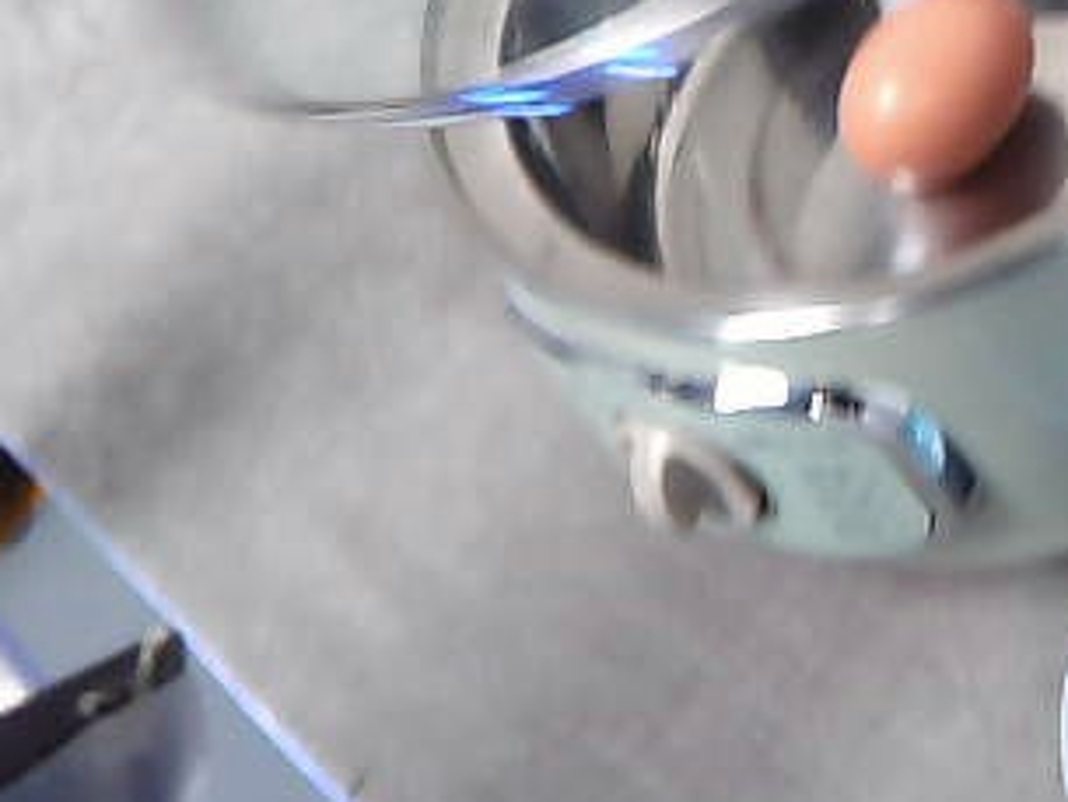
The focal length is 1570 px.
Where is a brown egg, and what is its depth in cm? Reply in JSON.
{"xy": [933, 92], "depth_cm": 39.2}
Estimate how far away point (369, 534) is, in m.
0.512
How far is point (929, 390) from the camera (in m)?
0.320
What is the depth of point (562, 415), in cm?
50.4
